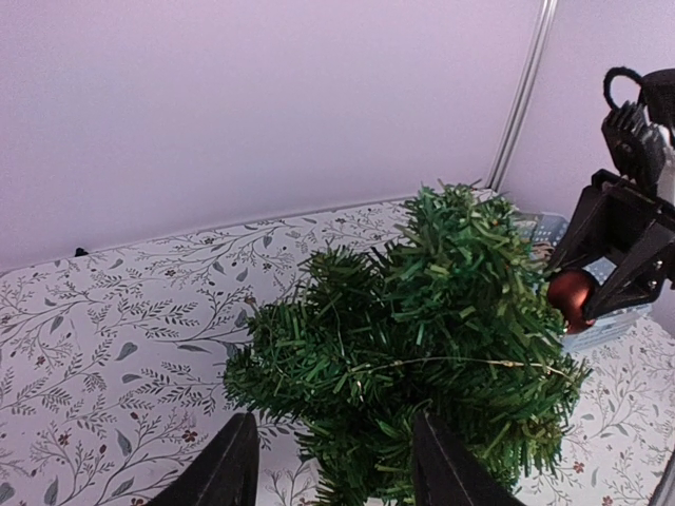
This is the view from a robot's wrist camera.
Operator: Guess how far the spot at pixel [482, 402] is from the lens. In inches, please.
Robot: About 5.7 in.
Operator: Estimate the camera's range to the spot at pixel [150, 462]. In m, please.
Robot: About 0.269 m.
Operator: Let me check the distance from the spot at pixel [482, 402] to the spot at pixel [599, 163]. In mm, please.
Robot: About 805 mm.
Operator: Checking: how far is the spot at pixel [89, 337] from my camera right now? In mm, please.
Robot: About 361 mm.
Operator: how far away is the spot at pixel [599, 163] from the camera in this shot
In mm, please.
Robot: About 668 mm.
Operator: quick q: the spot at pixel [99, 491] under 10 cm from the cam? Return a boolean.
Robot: False
